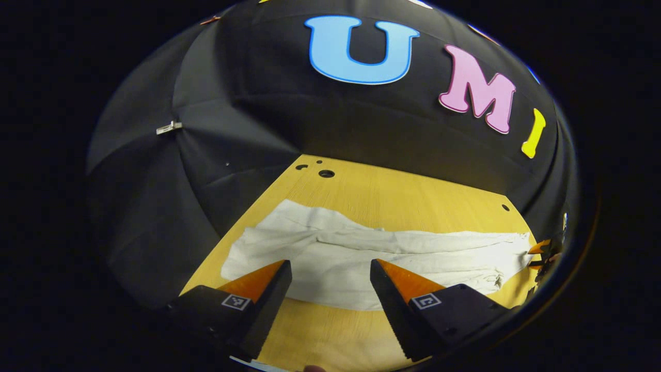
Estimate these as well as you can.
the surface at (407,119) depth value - 18 inches
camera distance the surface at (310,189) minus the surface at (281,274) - 14 inches
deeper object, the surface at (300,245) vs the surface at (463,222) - The surface at (463,222)
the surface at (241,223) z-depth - 13 inches
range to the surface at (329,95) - 18 inches
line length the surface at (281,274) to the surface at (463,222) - 20 inches
